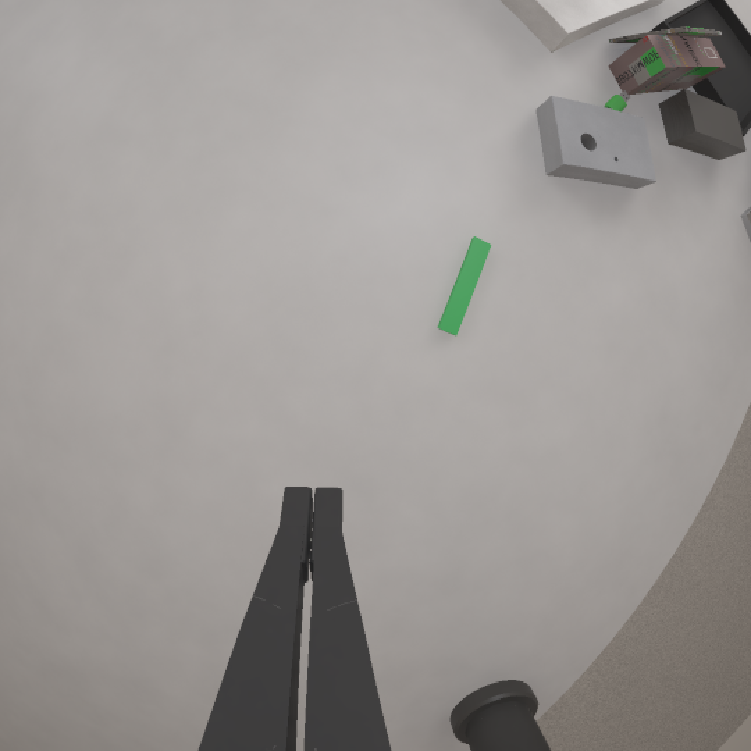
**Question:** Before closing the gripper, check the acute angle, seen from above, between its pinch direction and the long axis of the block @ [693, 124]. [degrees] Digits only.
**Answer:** 5

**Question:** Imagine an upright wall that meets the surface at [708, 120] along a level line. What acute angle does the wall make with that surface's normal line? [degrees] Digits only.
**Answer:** 0

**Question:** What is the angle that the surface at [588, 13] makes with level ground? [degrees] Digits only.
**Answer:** 0

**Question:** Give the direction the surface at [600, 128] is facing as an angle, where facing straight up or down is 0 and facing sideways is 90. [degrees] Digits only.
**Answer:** 0

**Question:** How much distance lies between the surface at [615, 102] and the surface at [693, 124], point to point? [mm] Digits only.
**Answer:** 74

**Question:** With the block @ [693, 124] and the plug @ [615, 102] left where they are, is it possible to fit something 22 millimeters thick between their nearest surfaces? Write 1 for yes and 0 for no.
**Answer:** 1

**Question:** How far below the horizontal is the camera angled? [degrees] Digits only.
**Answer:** 80

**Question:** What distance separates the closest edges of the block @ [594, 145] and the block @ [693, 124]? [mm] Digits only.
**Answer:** 52

